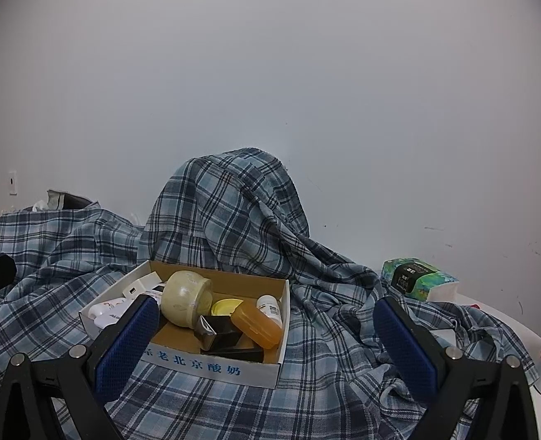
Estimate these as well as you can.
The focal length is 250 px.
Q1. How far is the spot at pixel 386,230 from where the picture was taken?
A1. The spot at pixel 386,230 sits about 51.9 cm away.

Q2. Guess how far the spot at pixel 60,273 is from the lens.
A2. The camera is 31.4 cm from the spot at pixel 60,273.

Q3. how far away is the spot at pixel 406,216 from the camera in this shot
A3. Around 50.8 cm.

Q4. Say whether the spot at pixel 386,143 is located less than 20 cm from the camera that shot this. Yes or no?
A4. no

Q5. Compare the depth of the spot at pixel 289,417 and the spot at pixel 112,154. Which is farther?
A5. The spot at pixel 112,154.

